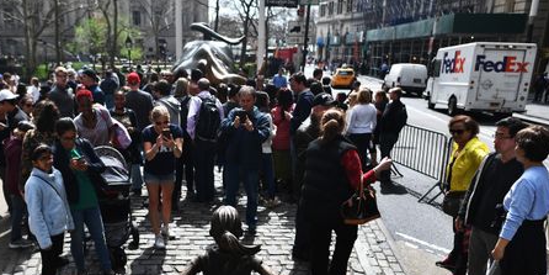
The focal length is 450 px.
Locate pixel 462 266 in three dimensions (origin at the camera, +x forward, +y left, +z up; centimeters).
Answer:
(534, -207, -146)

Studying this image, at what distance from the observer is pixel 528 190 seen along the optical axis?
3.72 m

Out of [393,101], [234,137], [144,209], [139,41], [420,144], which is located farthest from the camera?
[139,41]

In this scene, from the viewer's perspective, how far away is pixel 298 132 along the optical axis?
271 inches

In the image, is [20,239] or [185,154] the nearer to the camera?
[20,239]

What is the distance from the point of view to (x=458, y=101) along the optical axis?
20.0m

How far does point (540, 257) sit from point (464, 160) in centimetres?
176

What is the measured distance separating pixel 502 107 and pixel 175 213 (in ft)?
53.8

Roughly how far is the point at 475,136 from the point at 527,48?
1500 cm

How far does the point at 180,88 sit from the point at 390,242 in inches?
169

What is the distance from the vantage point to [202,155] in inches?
283

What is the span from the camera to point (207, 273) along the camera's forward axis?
8.89 ft

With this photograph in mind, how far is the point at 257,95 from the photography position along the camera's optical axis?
7.04 meters

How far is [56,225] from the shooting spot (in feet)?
12.8

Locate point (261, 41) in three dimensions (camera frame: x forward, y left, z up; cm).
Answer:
(2003, 65, 422)

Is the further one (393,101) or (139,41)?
(139,41)

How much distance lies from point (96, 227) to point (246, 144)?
2269 mm

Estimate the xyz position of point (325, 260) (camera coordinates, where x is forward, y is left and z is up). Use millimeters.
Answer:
(4736, -513, -1284)

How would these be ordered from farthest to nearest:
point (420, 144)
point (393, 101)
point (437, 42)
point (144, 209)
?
point (437, 42) > point (420, 144) > point (393, 101) > point (144, 209)

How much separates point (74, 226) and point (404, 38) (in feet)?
144

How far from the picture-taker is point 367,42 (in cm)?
5781

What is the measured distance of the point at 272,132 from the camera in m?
7.11

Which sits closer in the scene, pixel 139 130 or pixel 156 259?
pixel 156 259
